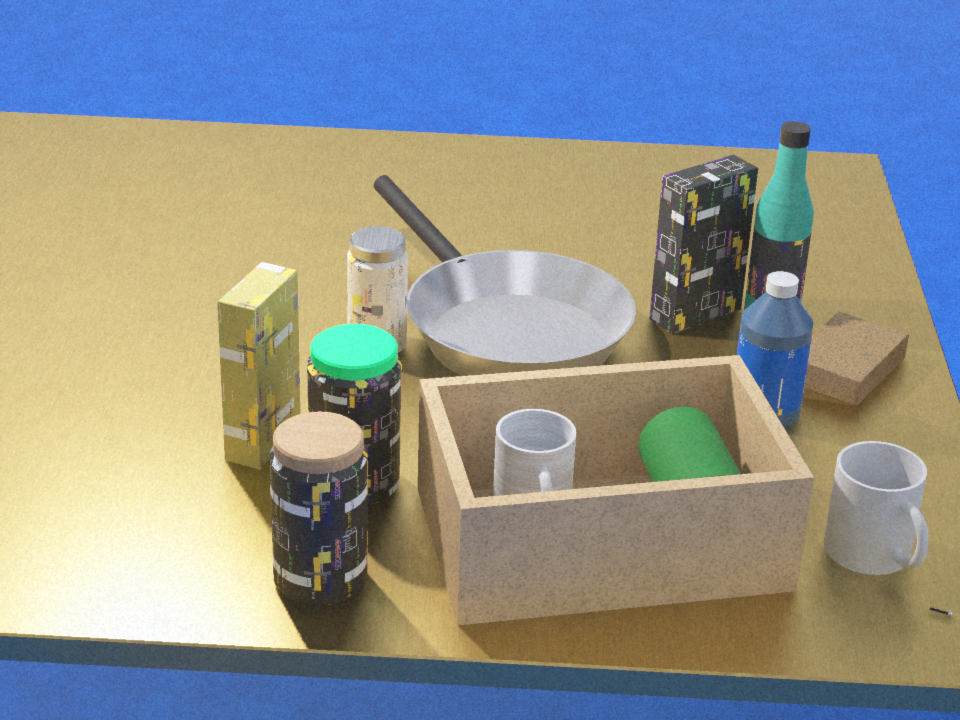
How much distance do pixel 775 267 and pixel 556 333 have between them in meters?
0.240

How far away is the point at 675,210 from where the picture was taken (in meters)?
1.912

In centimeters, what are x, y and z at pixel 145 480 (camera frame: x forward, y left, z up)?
(171.4, 31.0, -11.2)

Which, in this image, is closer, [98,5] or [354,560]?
[354,560]

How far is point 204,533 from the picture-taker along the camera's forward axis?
1.647 m

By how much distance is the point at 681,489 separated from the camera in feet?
4.990

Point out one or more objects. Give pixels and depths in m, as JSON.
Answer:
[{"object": "jar", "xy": [361, 394], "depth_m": 1.620}, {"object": "bottle", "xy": [783, 216], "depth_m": 1.908}]

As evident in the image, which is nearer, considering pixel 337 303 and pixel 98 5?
pixel 337 303

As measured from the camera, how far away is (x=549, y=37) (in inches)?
174.58

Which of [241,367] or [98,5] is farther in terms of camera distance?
[98,5]

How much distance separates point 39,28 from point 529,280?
2681mm

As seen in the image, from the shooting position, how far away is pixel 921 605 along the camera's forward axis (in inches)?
62.70

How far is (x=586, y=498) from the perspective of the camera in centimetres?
150.6

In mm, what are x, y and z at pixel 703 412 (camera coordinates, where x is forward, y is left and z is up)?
(1666, -202, -47)

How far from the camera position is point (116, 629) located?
1530 mm

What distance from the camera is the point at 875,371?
1879 millimetres

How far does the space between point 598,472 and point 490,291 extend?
0.362 meters

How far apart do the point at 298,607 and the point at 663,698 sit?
974mm
